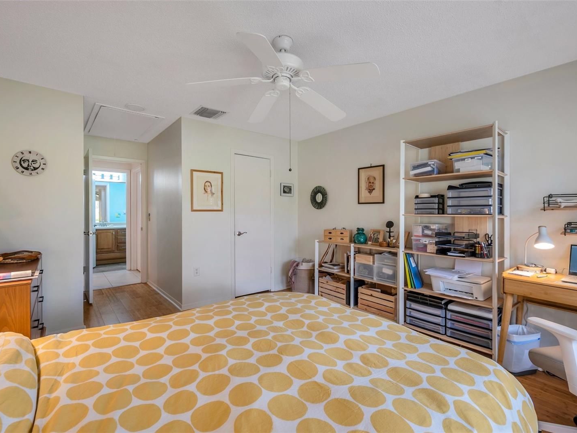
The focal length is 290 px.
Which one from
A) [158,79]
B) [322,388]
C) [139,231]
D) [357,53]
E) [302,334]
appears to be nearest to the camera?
[322,388]

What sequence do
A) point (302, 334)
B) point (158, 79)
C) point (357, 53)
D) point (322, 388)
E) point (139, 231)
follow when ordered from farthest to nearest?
point (139, 231) → point (158, 79) → point (357, 53) → point (302, 334) → point (322, 388)

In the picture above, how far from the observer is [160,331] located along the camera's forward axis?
1490 millimetres

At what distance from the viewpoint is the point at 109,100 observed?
2.96 metres

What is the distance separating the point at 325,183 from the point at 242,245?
1.50m

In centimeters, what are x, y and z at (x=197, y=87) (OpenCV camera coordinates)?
(-84, -119, 265)

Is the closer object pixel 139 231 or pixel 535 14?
pixel 535 14

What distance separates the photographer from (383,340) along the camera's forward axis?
1.43 m

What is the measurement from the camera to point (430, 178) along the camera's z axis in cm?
286

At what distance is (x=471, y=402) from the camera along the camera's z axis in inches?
39.5

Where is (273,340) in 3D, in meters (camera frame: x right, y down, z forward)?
(-0.08, 0.61, 1.41)

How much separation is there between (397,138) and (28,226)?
385 cm

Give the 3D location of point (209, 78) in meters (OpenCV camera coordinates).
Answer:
(-0.68, -1.17, 2.44)

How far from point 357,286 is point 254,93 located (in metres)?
2.50

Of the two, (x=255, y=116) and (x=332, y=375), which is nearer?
(x=332, y=375)

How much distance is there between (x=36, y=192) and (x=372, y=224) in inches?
139

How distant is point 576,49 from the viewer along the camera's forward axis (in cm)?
206

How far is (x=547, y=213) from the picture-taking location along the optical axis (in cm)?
235

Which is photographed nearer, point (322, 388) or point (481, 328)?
point (322, 388)

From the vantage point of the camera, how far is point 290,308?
6.08ft

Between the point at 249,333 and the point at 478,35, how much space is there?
2339 millimetres

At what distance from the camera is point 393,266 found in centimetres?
312

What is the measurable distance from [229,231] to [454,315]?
2757 mm
